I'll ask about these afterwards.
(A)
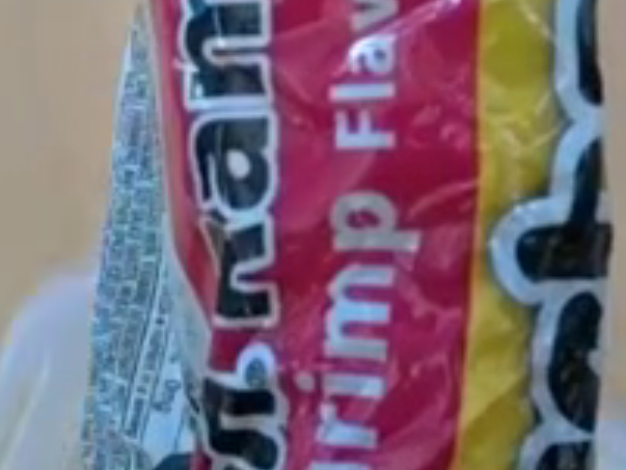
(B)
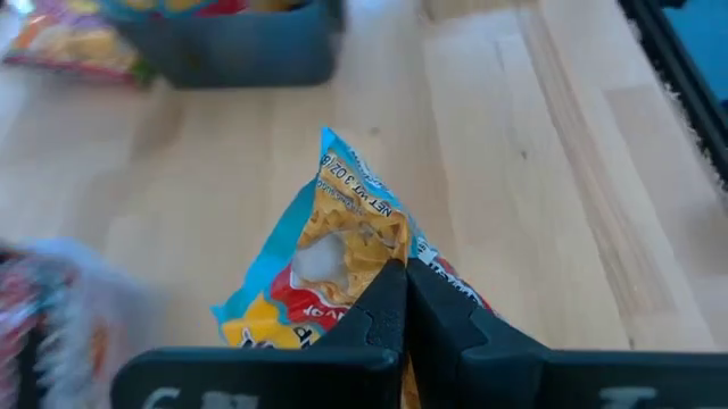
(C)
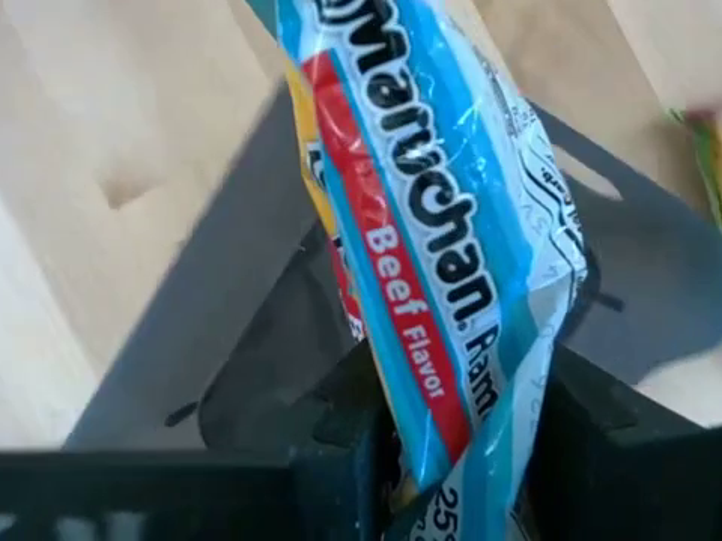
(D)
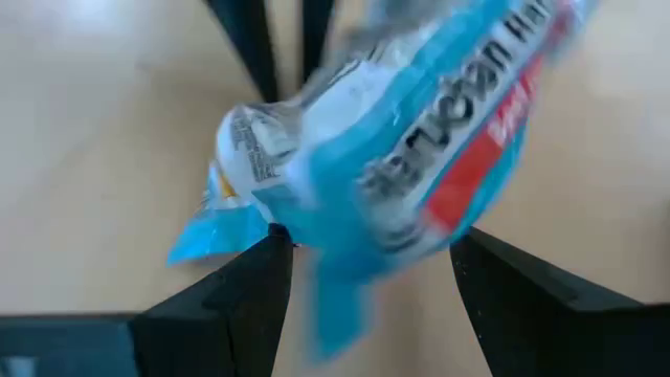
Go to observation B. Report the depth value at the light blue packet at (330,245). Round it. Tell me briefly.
The light blue packet at (330,245) sits 0.13m from the camera.
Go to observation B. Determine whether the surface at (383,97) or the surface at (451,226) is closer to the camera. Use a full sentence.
Of the surface at (383,97) and the surface at (451,226), the one in front from the camera's view is the surface at (451,226).
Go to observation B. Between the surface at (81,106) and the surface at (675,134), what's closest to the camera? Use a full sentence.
For the surface at (81,106) versus the surface at (675,134), closer to the camera is the surface at (675,134).
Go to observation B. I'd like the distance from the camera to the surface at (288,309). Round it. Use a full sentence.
The camera's distance to the surface at (288,309) comes out to 0.13m.
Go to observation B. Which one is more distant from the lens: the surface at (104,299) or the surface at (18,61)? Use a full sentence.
From the camera's viewpoint, the farther of the surface at (104,299) and the surface at (18,61) is the surface at (18,61).
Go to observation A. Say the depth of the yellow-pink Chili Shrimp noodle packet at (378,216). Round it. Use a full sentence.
The depth at the yellow-pink Chili Shrimp noodle packet at (378,216) is 0.06m.
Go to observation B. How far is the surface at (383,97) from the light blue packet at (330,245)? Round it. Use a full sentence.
Taking depth into account, the surface at (383,97) and the light blue packet at (330,245) are 0.23m apart.
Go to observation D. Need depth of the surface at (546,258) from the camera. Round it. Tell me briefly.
The surface at (546,258) sits 0.15m from the camera.
